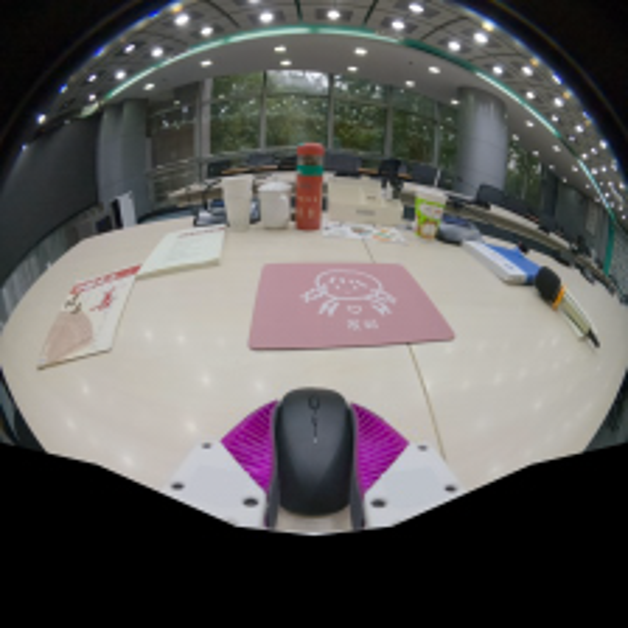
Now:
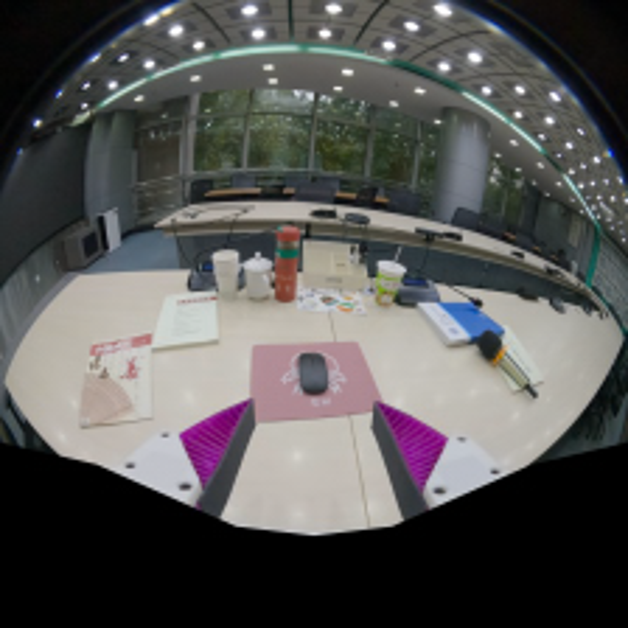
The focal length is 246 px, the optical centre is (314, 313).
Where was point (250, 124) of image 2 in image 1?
[266, 108]
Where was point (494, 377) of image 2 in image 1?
[558, 320]
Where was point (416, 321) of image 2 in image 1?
[464, 257]
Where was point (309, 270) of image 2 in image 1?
[336, 201]
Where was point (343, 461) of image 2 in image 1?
[408, 415]
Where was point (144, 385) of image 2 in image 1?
[113, 314]
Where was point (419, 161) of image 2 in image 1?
[438, 144]
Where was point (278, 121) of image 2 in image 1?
[295, 106]
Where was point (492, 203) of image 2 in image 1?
[511, 189]
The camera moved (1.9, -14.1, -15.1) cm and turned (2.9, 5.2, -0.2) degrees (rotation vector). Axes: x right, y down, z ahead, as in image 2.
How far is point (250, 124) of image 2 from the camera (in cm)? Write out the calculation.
In image 1: (266, 108)
Lens distortion: too large to triangulate
Depth by eye ≈ 381.0 cm
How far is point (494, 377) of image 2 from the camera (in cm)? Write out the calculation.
In image 1: (558, 320)
Lens distortion: too large to triangulate
Depth by eye ≈ 52.2 cm
